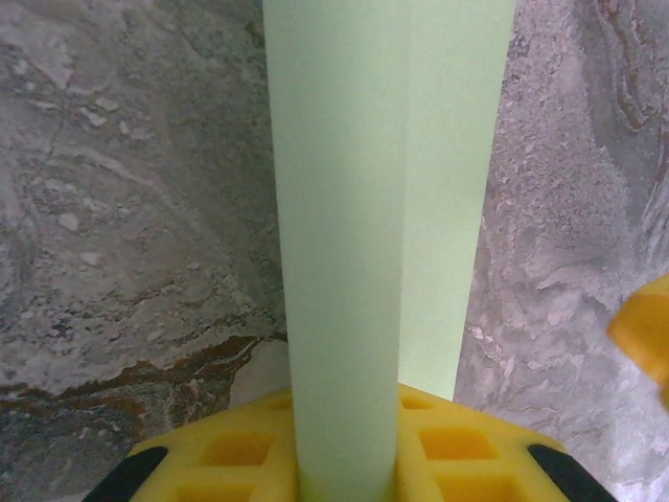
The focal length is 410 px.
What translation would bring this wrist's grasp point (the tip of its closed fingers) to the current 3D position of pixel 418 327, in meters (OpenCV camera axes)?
(0.021, -0.013, 0.025)

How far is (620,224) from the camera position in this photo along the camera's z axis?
0.587 feet

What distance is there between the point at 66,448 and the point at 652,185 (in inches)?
9.20

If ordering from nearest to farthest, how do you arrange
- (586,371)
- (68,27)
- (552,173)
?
(68,27) < (552,173) < (586,371)

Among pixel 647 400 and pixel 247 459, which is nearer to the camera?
pixel 247 459

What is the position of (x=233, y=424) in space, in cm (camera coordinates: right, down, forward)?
(-1.8, 3.0, 7.1)

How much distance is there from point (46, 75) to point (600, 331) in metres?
0.231

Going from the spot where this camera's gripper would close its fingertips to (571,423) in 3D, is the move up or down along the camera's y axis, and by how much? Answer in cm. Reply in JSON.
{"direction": "down", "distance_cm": 5.5}

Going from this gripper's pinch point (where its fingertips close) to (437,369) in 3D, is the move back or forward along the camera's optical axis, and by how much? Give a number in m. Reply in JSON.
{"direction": "forward", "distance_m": 0.038}

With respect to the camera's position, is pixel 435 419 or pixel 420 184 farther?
pixel 420 184

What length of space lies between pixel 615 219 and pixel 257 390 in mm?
165

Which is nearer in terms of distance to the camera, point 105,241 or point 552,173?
point 105,241

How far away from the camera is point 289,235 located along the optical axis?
50mm

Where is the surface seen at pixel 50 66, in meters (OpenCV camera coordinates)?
(-0.042, -0.027, 0.059)

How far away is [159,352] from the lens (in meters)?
0.081

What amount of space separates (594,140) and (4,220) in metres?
0.170

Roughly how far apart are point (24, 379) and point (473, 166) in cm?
11.1

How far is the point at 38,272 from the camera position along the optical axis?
6.6 centimetres

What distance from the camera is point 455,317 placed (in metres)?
0.130

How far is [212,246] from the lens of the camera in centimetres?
8.1

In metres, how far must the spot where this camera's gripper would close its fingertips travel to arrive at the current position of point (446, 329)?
0.049

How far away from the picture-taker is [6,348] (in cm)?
6.6

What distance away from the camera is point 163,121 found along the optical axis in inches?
2.74

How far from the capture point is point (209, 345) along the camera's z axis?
8.6cm

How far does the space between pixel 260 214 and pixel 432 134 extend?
1.83 inches

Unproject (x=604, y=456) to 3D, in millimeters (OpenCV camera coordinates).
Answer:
(172, 133, 263)

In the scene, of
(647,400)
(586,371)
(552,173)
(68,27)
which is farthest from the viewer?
(647,400)
